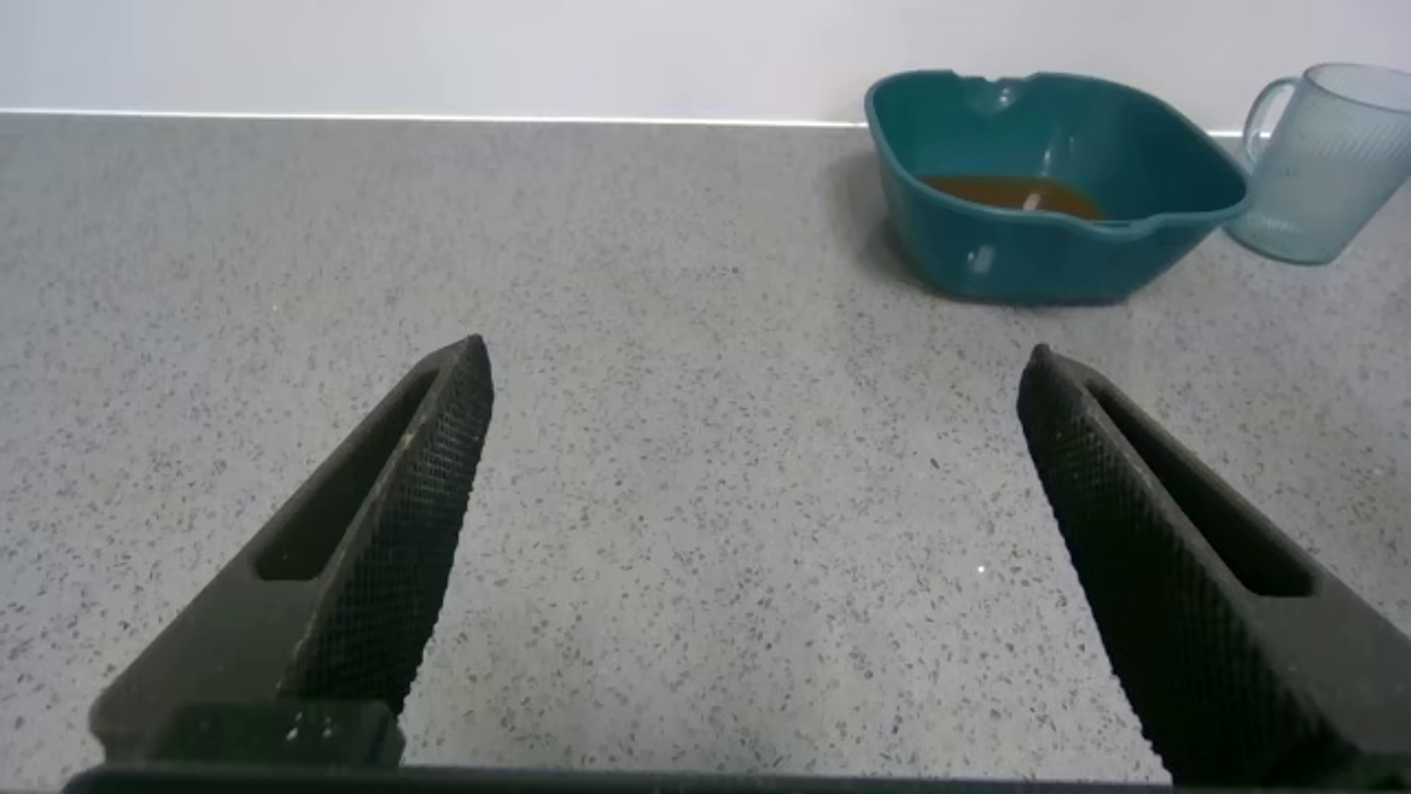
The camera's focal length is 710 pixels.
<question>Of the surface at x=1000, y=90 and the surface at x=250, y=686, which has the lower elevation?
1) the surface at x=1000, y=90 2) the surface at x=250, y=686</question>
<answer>1)</answer>
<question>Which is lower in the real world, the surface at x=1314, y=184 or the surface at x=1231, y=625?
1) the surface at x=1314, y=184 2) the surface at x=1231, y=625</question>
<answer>1)</answer>
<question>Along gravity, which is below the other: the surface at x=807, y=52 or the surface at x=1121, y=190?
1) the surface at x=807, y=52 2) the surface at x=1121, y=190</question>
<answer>2)</answer>
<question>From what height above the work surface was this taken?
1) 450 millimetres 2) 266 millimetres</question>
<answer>2)</answer>
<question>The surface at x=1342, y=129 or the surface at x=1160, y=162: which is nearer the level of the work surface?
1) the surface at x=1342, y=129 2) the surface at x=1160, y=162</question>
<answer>2)</answer>
